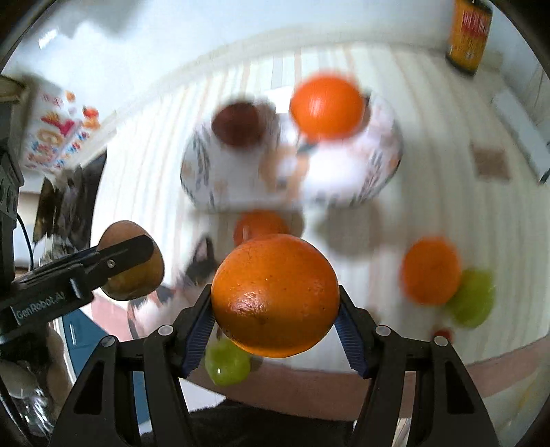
closer: the surface at <244, 311> or the surface at <422, 282>: the surface at <244, 311>
the surface at <106, 329> camera range: 14.2 in
the surface at <341, 259> depth estimate: 8.6 in
